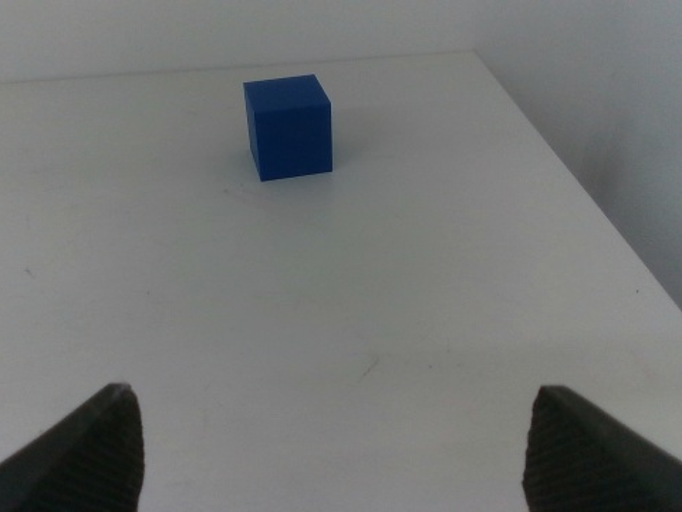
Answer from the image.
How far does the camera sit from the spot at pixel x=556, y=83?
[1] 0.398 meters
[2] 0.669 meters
2
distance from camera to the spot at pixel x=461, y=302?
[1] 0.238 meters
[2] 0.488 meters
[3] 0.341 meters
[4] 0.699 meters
3
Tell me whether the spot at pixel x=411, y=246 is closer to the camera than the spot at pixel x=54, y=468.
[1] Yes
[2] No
2
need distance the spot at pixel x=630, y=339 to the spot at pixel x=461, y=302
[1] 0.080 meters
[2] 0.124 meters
1
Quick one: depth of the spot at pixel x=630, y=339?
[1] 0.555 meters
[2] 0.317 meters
2
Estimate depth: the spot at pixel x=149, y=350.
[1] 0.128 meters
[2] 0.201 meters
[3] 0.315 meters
3
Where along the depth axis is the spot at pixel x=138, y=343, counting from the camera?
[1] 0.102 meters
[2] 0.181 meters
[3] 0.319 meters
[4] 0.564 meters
3
